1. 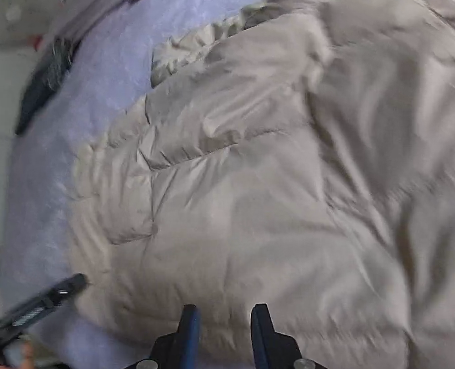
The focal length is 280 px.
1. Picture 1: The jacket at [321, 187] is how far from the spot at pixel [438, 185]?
~8.1 cm
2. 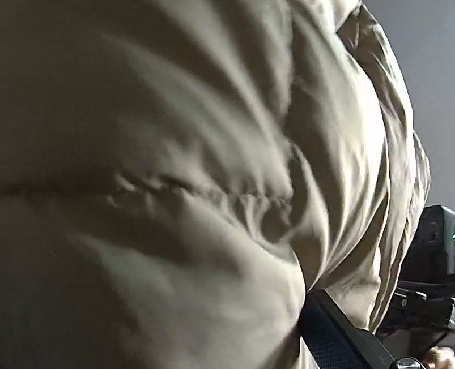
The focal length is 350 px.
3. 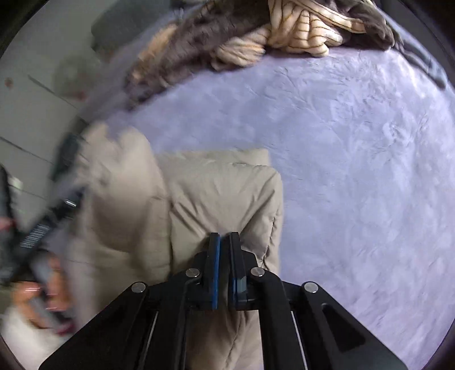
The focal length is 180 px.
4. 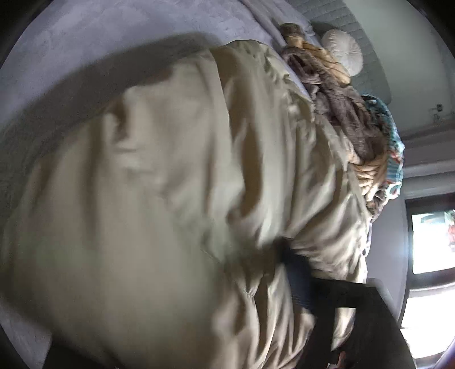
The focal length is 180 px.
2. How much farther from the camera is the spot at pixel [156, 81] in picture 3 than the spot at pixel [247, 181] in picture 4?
23.7 cm
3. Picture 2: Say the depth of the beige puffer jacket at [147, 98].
~7.0 cm
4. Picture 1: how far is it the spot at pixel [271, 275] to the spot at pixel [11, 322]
~32.9 cm
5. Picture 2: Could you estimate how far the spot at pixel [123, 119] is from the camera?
~6.8 cm
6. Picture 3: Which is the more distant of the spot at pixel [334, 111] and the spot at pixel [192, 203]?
the spot at pixel [334, 111]
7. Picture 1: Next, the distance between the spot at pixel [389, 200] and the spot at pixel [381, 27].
~14.2 cm
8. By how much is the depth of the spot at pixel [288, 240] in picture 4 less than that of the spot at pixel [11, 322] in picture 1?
15.0 cm
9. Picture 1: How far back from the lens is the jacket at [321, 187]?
~18.4 cm
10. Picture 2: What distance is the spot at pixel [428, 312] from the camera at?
~24.8 cm
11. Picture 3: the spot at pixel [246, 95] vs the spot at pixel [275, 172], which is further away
the spot at pixel [246, 95]
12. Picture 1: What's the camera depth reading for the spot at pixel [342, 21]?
~19.1 cm
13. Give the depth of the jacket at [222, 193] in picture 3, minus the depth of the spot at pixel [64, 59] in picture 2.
7.2 cm
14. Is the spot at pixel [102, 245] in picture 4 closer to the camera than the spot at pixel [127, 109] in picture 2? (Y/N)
Y
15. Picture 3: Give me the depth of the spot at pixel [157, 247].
~12.9 cm
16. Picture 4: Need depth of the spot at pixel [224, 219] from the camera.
~7.8 cm
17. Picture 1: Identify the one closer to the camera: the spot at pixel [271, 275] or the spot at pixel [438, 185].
the spot at pixel [438, 185]
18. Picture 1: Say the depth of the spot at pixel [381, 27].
~17.3 cm
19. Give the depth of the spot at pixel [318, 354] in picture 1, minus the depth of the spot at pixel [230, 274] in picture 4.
7.0 cm
